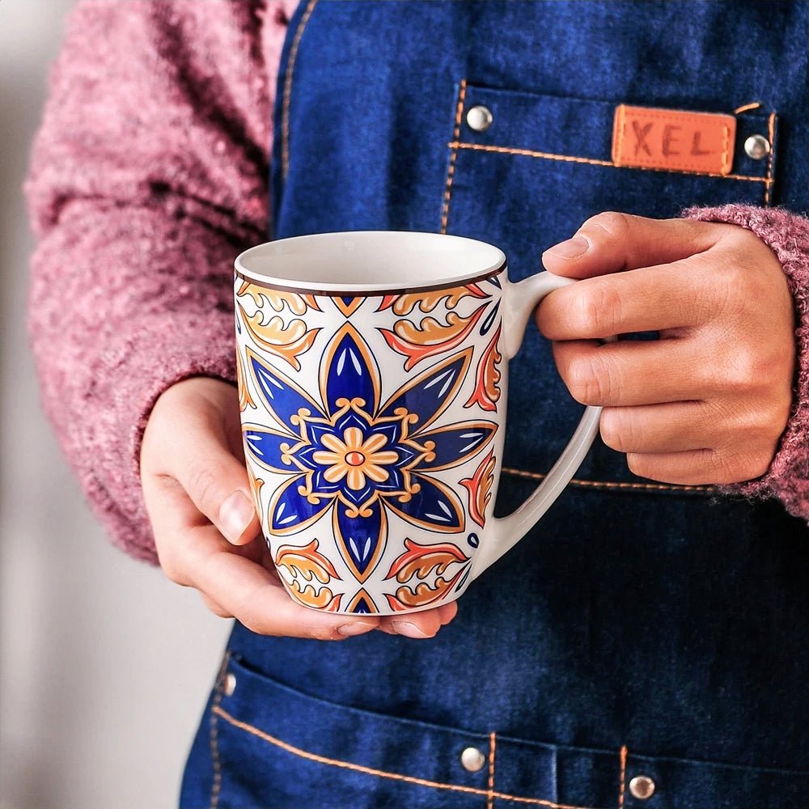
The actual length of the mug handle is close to 3.5 in.
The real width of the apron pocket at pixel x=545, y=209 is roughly 4.7 in.
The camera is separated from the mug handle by 17.0 in.
